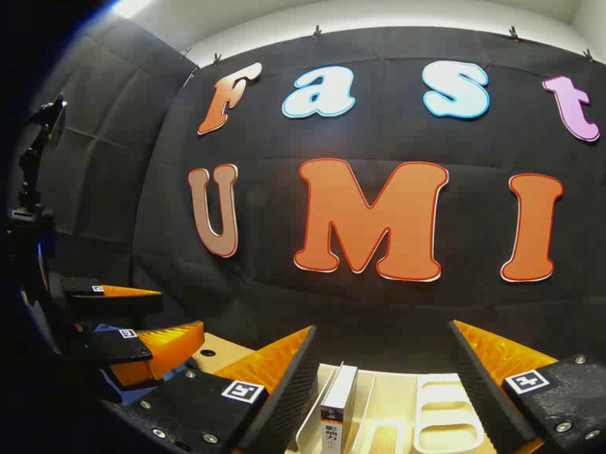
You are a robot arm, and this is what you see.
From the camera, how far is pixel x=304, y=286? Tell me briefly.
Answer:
Roughly 65.5 cm from the viewpoint.
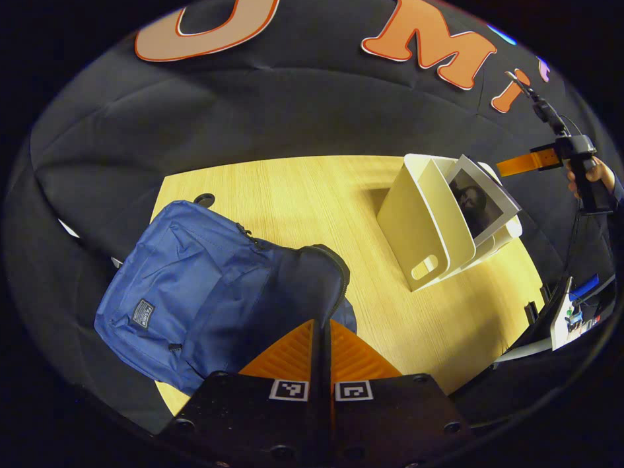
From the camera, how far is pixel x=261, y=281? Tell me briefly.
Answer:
Roughly 28.6 cm from the viewpoint.
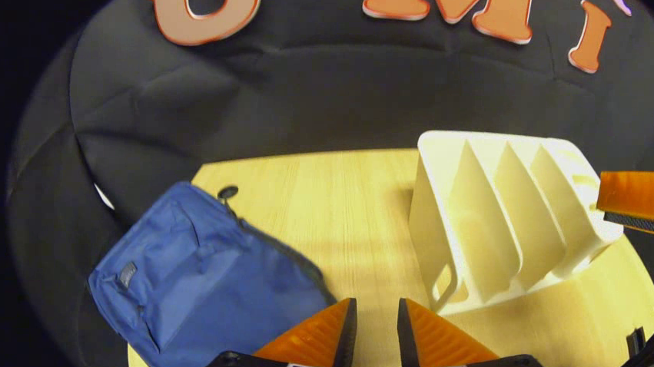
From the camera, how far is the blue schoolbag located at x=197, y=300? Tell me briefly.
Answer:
Roughly 25.7 cm from the viewpoint.
